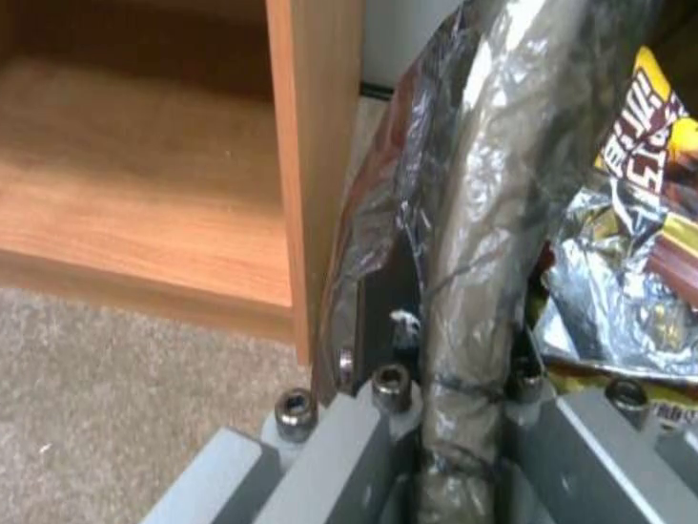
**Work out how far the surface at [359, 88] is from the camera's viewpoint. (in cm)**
62.5 cm.

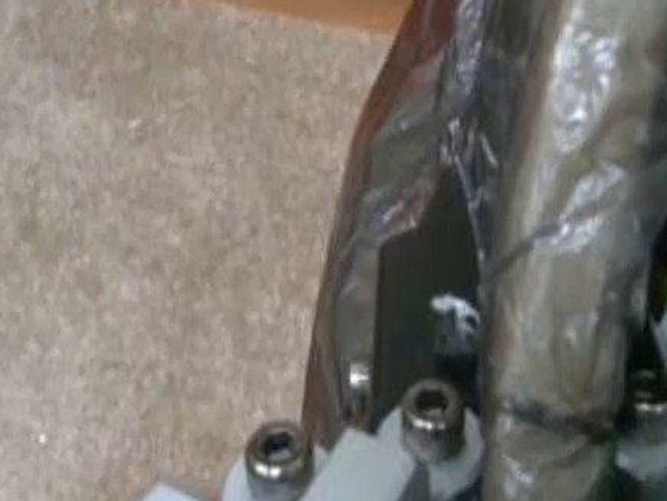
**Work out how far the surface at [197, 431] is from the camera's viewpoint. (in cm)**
43.3 cm.

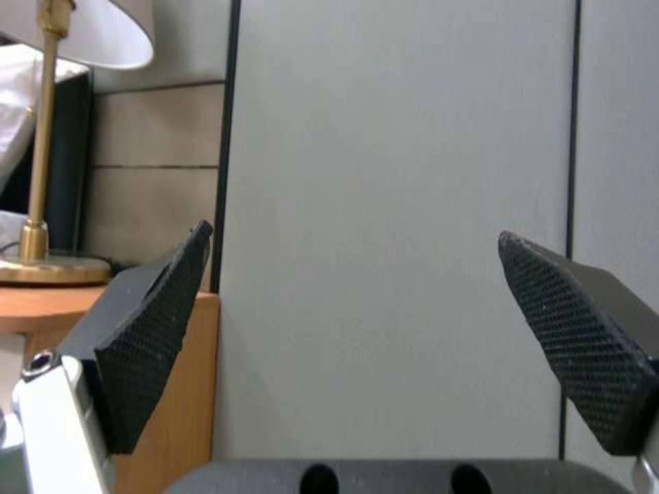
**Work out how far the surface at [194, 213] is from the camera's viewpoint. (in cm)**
65.6 cm.

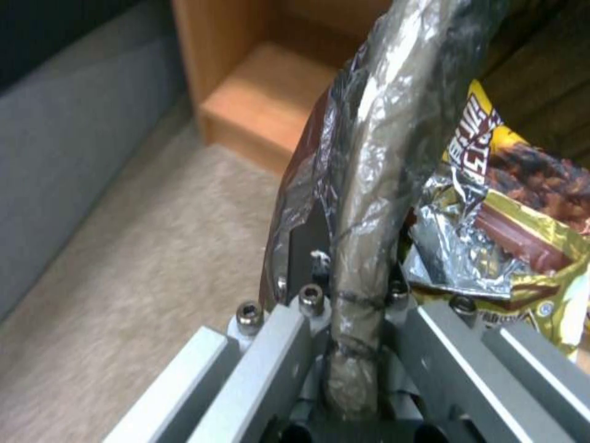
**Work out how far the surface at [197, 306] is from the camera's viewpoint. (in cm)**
41.3 cm.

